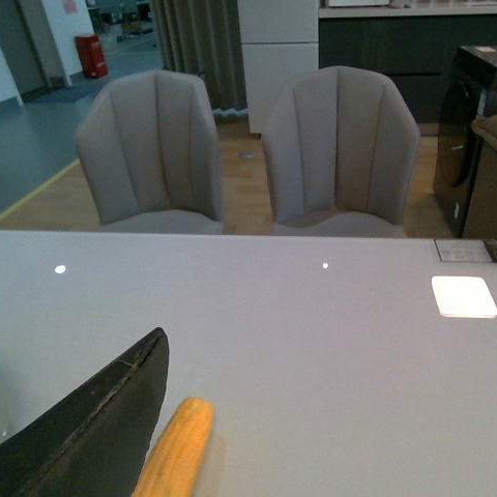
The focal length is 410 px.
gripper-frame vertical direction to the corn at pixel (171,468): down
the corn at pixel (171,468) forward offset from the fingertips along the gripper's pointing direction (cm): 14
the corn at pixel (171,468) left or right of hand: left
